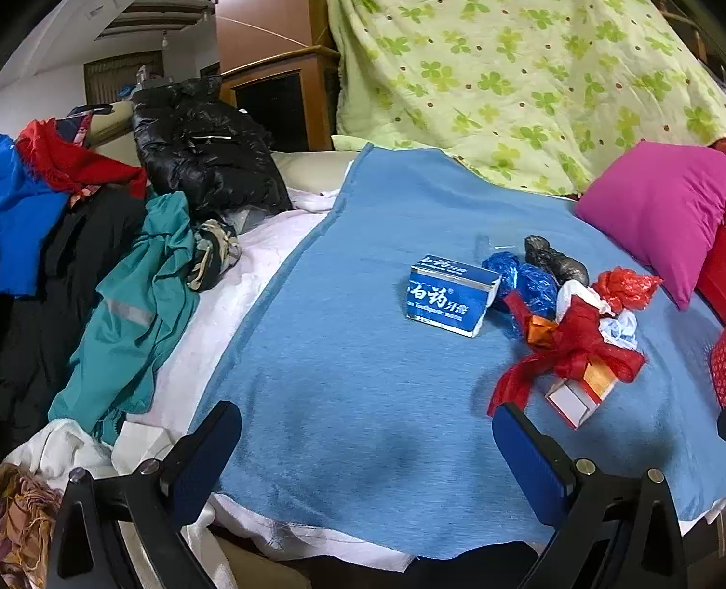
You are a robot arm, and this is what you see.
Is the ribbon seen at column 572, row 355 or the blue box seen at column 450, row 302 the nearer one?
The ribbon.

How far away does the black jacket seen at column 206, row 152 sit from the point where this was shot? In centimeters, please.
51.5cm.

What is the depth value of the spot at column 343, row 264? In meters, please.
0.427m.

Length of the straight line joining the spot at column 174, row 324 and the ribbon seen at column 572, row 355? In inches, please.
17.6in.

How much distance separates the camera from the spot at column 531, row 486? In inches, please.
2.6in.

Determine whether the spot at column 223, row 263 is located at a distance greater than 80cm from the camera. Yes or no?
No.

